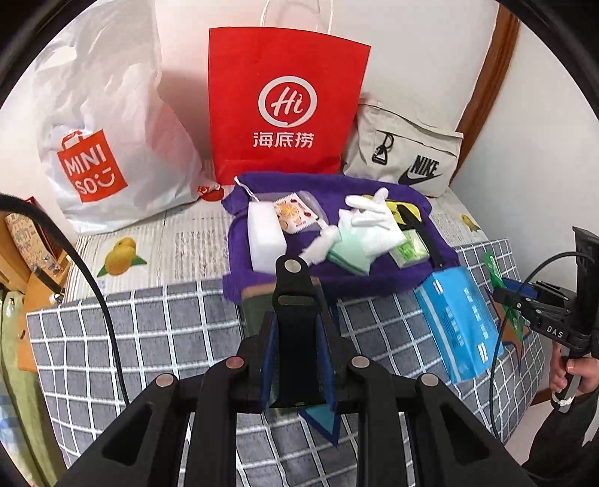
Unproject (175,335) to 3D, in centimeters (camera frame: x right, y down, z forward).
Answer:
(-13.2, 8.2, 22.0)

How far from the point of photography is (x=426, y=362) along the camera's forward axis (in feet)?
0.82

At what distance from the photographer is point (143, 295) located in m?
0.22

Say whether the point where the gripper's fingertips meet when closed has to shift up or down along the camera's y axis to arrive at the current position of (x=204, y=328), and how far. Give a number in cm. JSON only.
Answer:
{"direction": "down", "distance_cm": 4.0}

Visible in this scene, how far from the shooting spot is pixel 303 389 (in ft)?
0.35

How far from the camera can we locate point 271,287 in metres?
0.21

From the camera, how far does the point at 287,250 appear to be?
0.31 metres

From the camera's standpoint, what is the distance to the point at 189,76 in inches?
11.15

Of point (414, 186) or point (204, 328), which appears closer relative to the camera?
point (204, 328)

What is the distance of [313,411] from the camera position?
0.21 metres

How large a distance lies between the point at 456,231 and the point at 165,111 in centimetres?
58.2

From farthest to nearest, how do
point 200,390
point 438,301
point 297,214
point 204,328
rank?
point 297,214 > point 438,301 > point 204,328 > point 200,390

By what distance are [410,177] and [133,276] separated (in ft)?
1.70

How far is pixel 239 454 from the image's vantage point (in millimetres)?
162

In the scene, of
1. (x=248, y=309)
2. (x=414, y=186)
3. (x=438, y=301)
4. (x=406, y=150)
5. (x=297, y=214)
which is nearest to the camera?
(x=248, y=309)

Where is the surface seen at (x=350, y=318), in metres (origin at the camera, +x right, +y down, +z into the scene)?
(0.068, 0.071, 0.272)

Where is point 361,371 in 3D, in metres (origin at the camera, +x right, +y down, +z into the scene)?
(0.022, 0.037, 0.069)

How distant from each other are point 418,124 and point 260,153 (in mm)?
325

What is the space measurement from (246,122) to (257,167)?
0.09 m

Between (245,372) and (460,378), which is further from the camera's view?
(460,378)

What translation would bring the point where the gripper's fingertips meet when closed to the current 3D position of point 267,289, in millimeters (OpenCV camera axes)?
(-25, -8, 82)

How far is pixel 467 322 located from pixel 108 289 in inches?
18.79

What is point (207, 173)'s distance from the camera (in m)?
0.38

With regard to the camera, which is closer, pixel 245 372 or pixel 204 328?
pixel 245 372

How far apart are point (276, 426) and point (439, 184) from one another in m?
0.57

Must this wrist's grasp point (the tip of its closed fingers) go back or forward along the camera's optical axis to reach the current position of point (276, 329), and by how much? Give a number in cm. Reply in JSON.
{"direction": "back", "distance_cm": 2.2}

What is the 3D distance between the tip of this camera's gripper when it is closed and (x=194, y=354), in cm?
15.2
